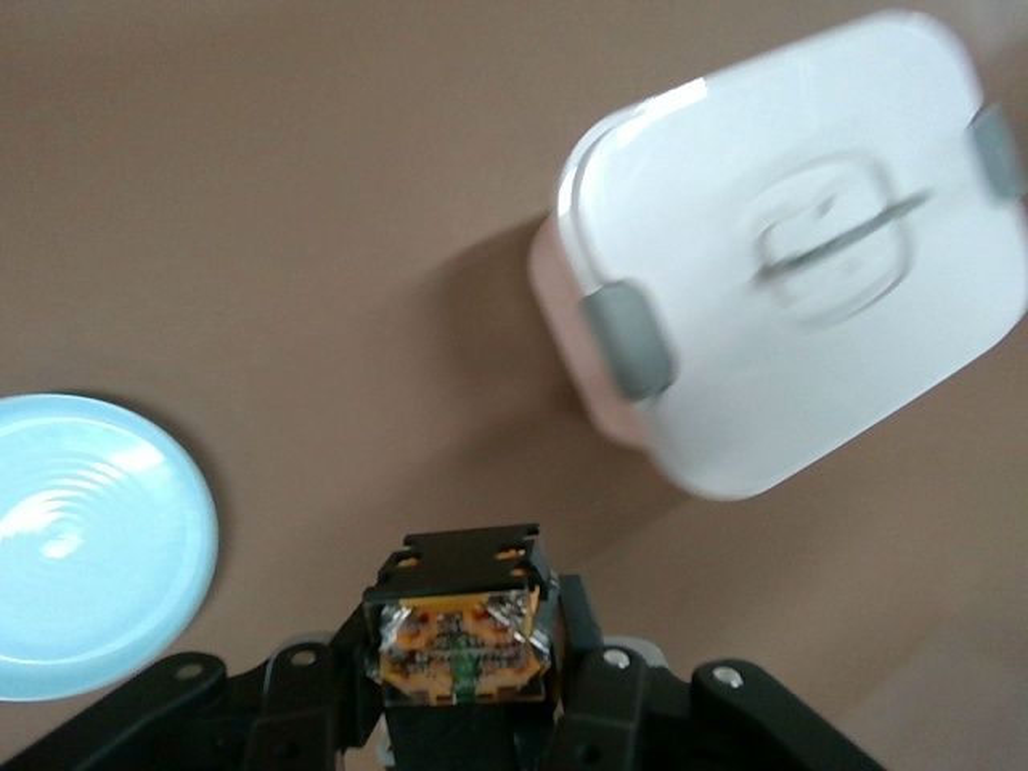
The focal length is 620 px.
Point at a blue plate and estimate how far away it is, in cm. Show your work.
Location: (108, 522)
Edges: (108, 403), (108, 681)
Size in the image = 681 - 403 = 278 px
Actual size ≈ 17.3 cm
Depth = focal length · actual size / size in the image = 620 · 17.3 / 278 = 38.6 cm
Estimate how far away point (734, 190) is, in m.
0.365
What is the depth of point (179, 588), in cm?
40.1
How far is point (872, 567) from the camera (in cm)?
58.1
